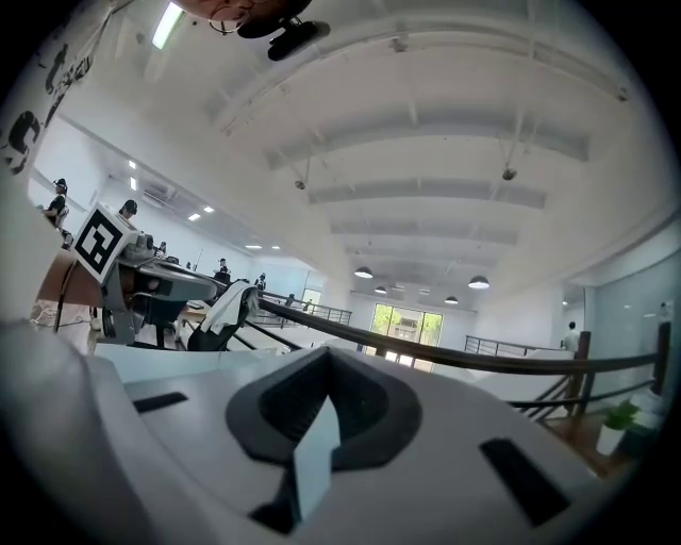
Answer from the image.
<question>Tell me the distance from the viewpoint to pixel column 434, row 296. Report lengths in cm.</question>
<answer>It's roughly 587.4 centimetres from the lens.</answer>
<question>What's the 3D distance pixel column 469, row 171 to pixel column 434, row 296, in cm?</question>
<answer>Somewhere around 489.9 centimetres.</answer>
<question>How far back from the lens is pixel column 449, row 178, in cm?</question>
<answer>I'd say 265.5 centimetres.</answer>
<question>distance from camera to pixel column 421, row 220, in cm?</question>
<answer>Estimated at 422.0 centimetres.</answer>
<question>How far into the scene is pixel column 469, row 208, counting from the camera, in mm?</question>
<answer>Maybe 3080 millimetres.</answer>
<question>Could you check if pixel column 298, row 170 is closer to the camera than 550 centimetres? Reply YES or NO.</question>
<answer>YES.</answer>
